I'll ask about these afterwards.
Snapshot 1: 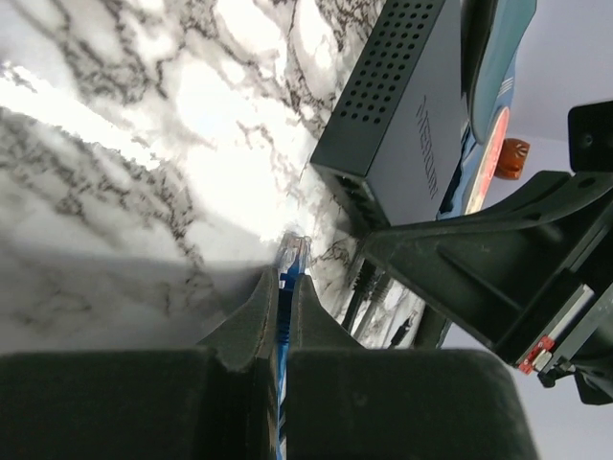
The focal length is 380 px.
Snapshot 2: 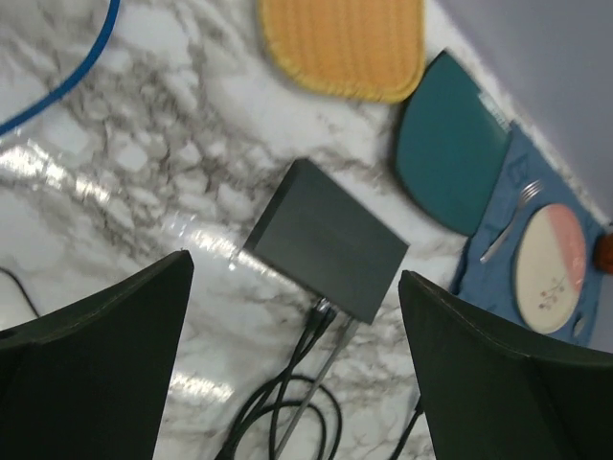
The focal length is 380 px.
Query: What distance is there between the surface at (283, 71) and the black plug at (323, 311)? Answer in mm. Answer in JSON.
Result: {"result_mm": 227}
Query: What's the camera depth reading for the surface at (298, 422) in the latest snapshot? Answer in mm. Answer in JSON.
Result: {"result_mm": 380}
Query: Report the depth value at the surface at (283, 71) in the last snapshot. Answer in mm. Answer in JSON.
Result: {"result_mm": 340}
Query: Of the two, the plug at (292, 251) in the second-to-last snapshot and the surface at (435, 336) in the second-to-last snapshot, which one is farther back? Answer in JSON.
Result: {"result": "surface at (435, 336) in the second-to-last snapshot"}
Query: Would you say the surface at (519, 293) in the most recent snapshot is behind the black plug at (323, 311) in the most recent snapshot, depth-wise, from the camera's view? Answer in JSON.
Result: {"result": true}
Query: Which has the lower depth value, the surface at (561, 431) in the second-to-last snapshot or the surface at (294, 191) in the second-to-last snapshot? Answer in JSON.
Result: {"result": "surface at (294, 191) in the second-to-last snapshot"}
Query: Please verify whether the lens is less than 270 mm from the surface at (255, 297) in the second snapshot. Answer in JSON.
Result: {"result": false}
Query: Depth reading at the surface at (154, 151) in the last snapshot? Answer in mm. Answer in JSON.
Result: {"result_mm": 293}
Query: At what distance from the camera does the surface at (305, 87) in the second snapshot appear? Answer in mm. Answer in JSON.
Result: {"result_mm": 340}
